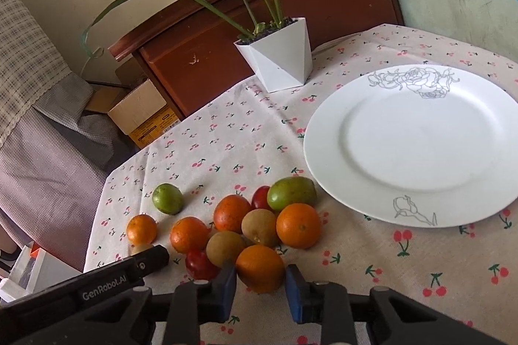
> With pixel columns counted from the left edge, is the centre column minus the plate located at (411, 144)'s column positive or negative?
negative
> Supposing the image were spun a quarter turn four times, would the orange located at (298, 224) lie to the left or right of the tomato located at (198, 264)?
right
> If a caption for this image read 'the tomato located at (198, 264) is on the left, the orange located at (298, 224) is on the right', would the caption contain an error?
no
